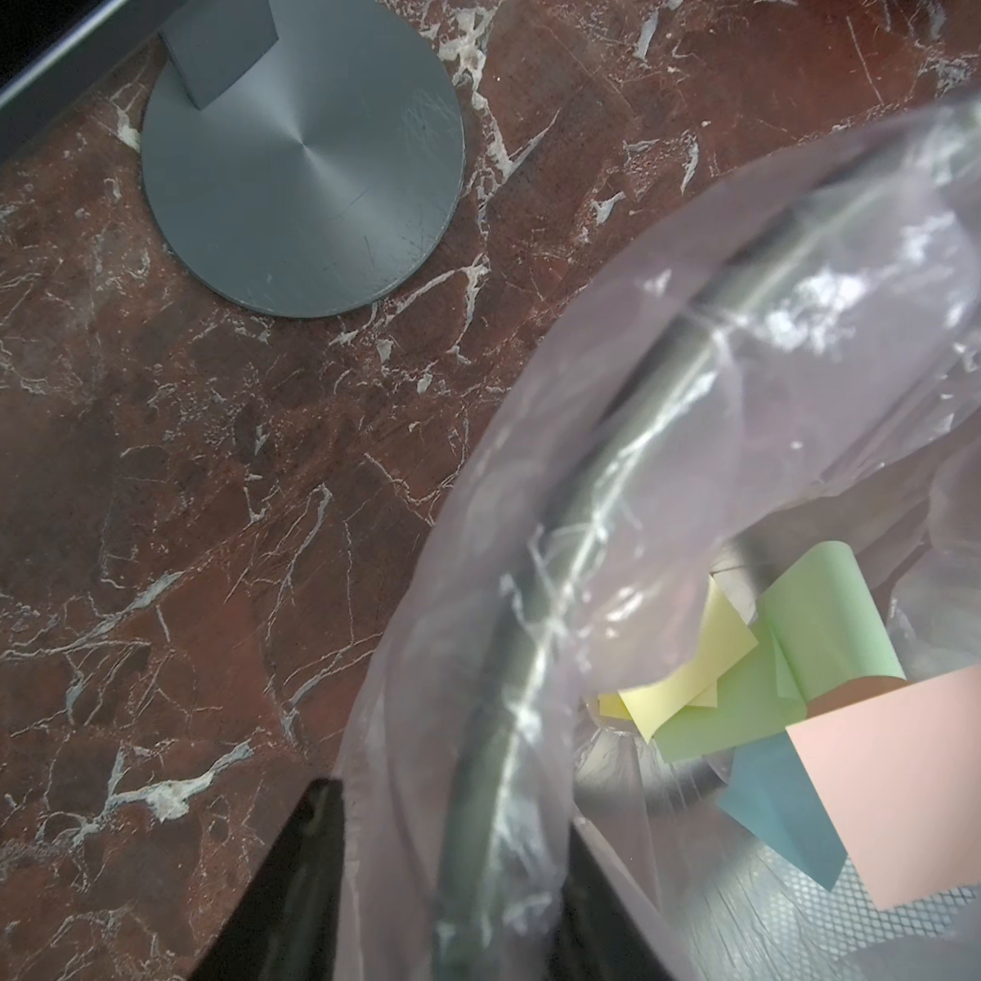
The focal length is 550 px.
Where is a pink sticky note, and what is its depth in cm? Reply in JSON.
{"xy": [958, 788], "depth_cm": 17.4}
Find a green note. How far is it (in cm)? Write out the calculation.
Location: (816, 607)
Edges: (778, 645), (873, 605)
Apparent size = sqrt((873 - 778)^2 + (645 - 605)^2) = 103 px
Actual size: about 3.9 cm
Distance = focal length * actual size / apparent size = 550 * 3.9 / 103 = 20.8 cm
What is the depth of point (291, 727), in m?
0.325
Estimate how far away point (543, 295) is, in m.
0.346
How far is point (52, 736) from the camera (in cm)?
32.4
